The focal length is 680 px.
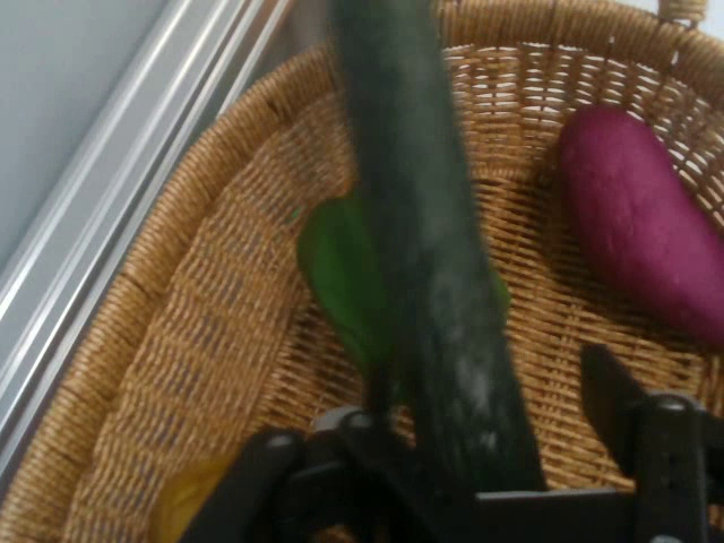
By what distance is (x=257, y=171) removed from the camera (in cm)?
29.6

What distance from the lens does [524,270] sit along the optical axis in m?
0.305

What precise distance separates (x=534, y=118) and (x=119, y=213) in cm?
23.4

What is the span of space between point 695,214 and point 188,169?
19.7 centimetres

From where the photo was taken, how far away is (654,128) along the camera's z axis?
0.287 metres

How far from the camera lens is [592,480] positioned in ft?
0.870

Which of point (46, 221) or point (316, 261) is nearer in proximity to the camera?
point (316, 261)

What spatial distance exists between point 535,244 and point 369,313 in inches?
3.86

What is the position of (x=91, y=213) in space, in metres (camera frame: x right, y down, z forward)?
(-0.156, -0.033, 0.397)

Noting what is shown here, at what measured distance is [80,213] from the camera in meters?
0.398

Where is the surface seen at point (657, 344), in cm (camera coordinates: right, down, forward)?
(12.0, 3.0, 28.2)

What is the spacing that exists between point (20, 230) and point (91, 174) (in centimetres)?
5.2

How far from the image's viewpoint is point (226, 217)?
0.955 feet

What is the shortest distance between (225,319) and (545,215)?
0.497ft

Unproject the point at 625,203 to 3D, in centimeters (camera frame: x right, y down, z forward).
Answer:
(10.3, -2.7, 27.0)

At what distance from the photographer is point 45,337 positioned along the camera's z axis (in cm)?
37.1

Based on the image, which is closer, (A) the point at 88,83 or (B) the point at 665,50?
(B) the point at 665,50

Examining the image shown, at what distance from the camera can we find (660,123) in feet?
0.935

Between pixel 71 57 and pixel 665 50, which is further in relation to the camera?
pixel 71 57

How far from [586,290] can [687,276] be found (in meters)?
0.045

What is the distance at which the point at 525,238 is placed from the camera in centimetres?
31.2
